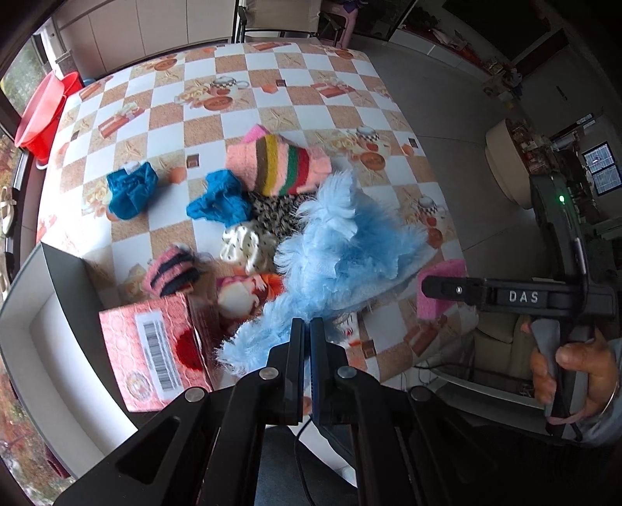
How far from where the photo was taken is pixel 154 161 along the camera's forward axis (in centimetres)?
29.0

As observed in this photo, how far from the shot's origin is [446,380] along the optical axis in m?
0.823

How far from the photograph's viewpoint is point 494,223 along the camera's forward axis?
1280 mm

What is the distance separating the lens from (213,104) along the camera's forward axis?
0.328 meters

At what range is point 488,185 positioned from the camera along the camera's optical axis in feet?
4.374

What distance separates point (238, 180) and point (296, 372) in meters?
0.258

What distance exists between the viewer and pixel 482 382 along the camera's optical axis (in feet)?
2.520

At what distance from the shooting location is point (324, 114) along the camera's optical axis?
1.239 feet

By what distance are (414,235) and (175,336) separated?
161 mm

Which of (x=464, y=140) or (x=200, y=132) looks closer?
(x=200, y=132)

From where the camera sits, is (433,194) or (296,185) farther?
(433,194)

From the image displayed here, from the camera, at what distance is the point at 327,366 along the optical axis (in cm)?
8.3

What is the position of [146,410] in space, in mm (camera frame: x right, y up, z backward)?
(-113, -103, -119)

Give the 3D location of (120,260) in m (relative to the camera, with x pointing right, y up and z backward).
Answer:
(-0.255, 0.008, -0.259)

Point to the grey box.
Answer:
[35,311]

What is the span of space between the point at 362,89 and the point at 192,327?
1.824ft

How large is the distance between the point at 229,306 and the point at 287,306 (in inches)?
5.07

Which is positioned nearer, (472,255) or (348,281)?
(348,281)
